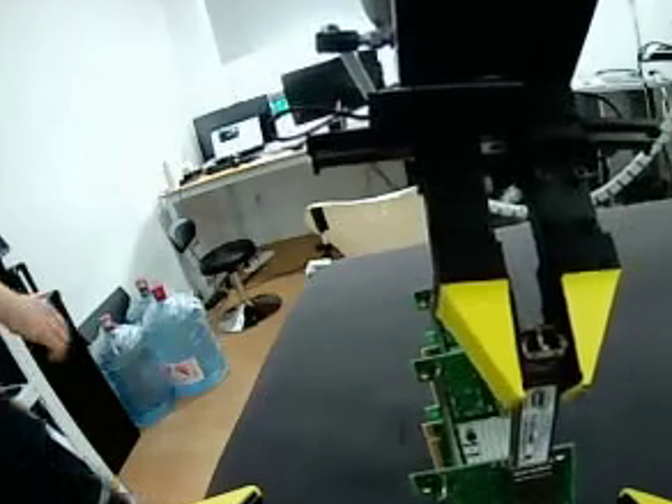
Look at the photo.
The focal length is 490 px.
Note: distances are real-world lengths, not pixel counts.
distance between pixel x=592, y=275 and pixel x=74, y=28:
2.9 meters
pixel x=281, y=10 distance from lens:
2.9 meters
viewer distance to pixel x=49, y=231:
2.0 meters
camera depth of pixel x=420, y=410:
0.4 meters
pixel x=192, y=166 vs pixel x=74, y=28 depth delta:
1.0 meters
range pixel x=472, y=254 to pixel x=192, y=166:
3.3 meters
